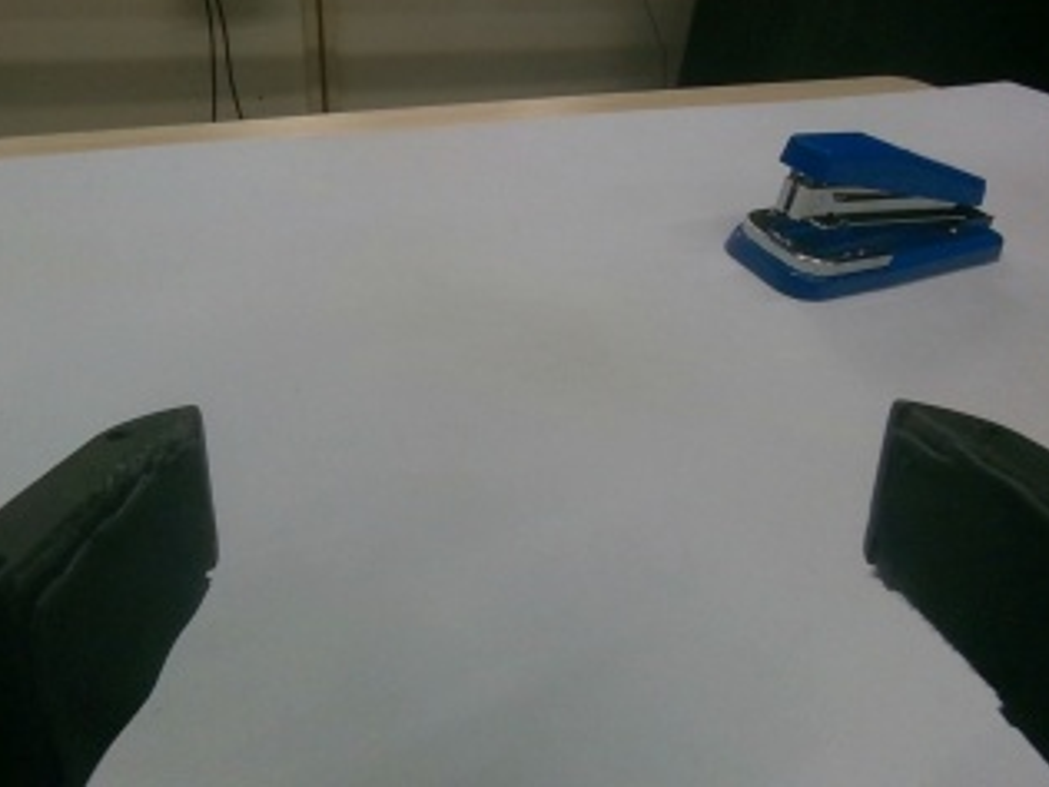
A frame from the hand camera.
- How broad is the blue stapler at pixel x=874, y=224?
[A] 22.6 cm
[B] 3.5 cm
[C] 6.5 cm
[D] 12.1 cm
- [C] 6.5 cm
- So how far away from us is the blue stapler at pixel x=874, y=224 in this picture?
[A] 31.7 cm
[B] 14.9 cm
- [A] 31.7 cm
